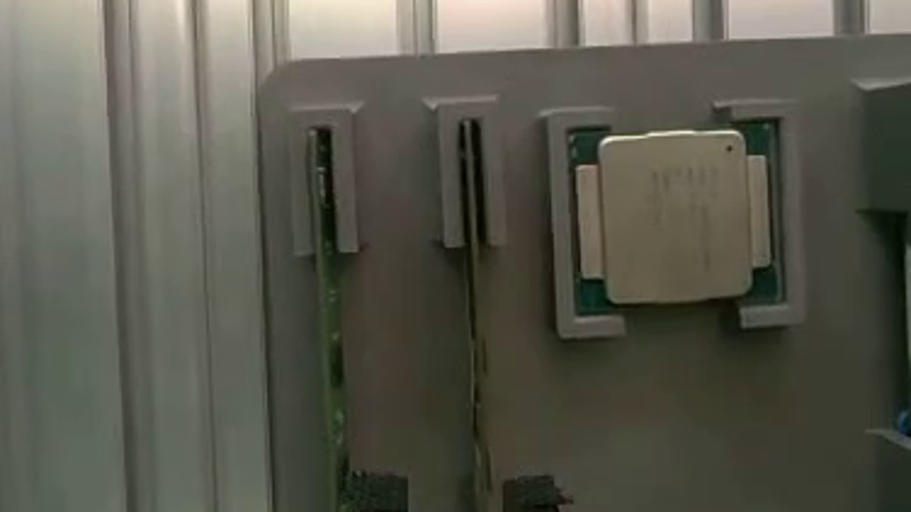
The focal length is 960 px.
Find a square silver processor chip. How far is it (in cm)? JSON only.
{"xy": [674, 188], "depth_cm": 24.1}
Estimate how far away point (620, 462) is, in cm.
25.6
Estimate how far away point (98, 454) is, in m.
0.260
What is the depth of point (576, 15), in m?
0.262
